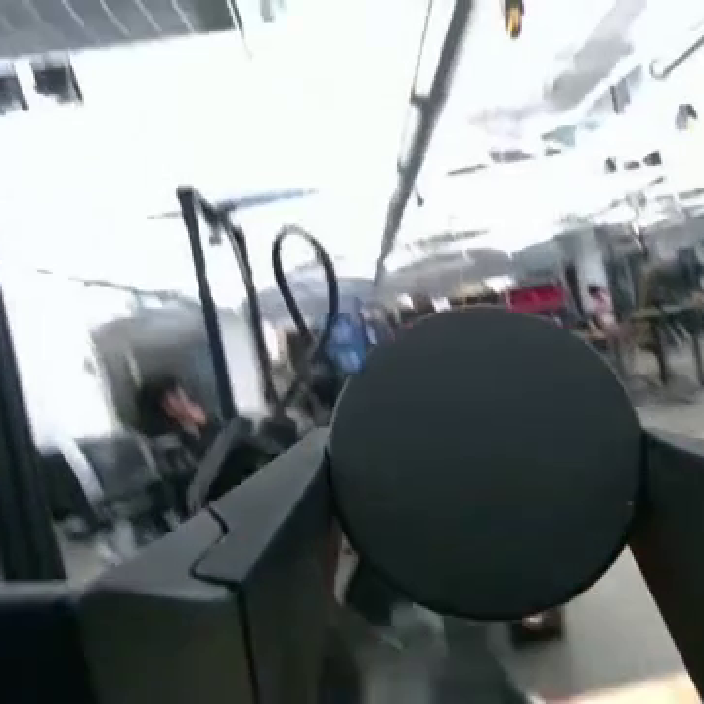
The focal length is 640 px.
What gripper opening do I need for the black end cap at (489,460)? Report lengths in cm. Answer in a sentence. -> From the image, the width of the black end cap at (489,460) is estimated at 4.4 centimeters.
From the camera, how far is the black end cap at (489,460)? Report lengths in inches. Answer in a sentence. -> The camera sees the black end cap at (489,460) at a depth of 3.6 inches.
